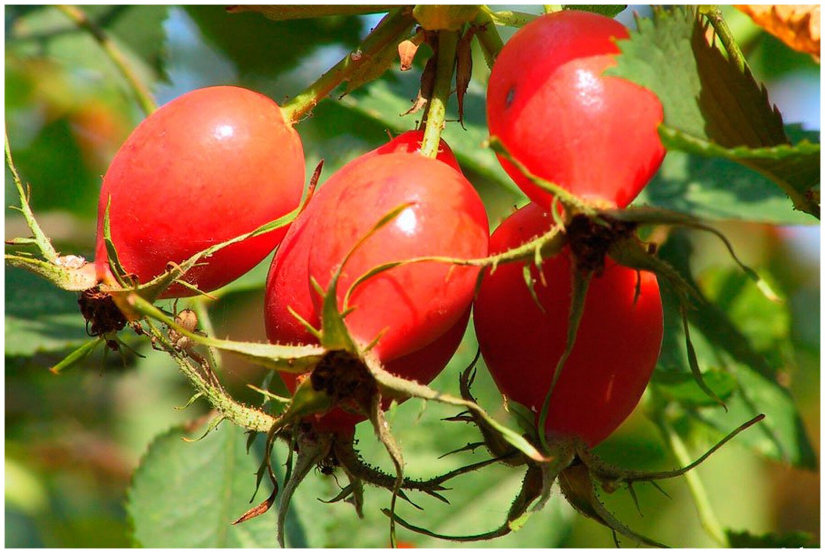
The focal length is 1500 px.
1. From this vantage point, how far off is the ripe red fruit @ [398, 286] in centimeters? Number only.
11.0
2. Straight-line distance, the point at [703, 174] to the red rose hip @ [545, 336] in centimeters? Number only.
4.8
3. how far is it the point at [201, 198] to the green sepal @ [242, 348]
Give it in centimeters. Number only.
1.4
4. does the red rose hip @ [545, 336] sit further than 5cm away from the lens
Answer yes or no.
yes
5. What is the depth value of the point at [703, 174] in centimeters? Number only.
15.8
6. Please tell me the depth of the green sepal @ [242, 348] as seen from the camera. Give it in centimeters. Number only.
11.1
7. How far from the camera would you say the point at [201, 198] is in centimeters? Number only.
11.7
